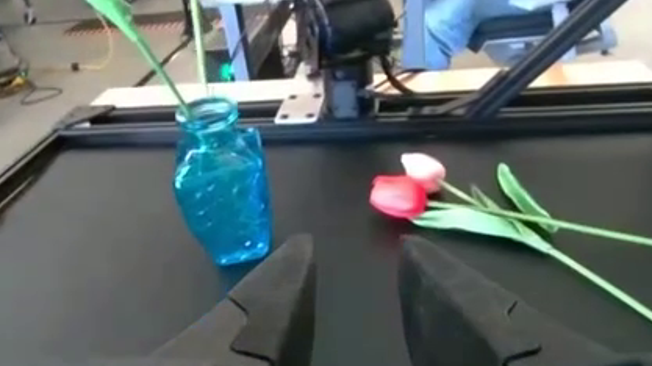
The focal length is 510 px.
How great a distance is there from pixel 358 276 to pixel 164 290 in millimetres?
150

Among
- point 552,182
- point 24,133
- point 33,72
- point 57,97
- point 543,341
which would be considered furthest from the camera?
point 33,72

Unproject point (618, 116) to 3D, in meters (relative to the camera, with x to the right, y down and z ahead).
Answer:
(0.292, -0.067, 0.508)

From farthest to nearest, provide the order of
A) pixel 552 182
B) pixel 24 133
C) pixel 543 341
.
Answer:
pixel 24 133, pixel 552 182, pixel 543 341

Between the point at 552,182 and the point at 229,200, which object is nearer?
the point at 229,200

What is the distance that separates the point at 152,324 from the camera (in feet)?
1.184

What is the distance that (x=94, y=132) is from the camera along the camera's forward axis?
0.617 meters

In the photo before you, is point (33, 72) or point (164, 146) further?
point (33, 72)

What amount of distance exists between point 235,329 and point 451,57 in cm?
174.2

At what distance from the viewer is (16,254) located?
450 mm

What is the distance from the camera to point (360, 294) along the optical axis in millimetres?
364

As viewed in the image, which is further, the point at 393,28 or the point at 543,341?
the point at 393,28

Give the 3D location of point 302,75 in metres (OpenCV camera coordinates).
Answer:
(-0.032, -0.145, 0.681)

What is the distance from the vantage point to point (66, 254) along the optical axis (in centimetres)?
44.2

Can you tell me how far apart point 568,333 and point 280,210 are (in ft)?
1.319

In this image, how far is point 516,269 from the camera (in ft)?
1.202

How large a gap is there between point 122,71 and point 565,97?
12.043ft

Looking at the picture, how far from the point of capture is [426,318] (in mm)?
87

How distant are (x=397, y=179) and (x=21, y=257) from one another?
34.0cm

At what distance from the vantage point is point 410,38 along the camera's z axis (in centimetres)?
161.6

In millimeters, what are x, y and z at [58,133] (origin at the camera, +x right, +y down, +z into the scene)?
(-333, -61, 620)

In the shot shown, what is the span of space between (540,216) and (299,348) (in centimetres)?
36.3

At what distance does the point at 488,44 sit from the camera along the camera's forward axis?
1.689 meters
